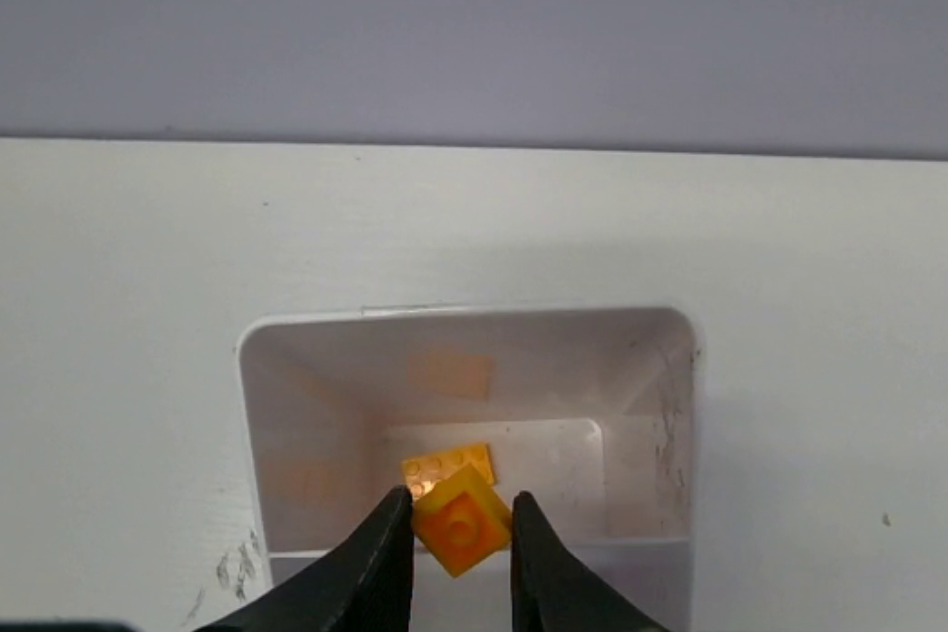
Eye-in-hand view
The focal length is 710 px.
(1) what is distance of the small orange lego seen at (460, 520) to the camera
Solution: 134 millimetres
